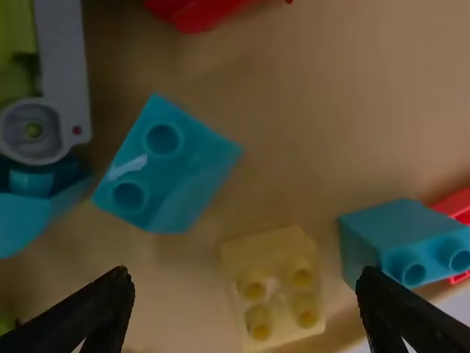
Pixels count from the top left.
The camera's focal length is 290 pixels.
**Distance and direction, both horizontal and vertical, from the gripper's aim to the tan tray seen at (316, 110)? Tell me briefly.**
0.027 m to the right and 0.049 m up, roughly.

**How far does the arm still need to advance before the fingertips are even with the tan tray seen at (316, 110)? Tell me briefly.**
0.035 m in the pointing direction.

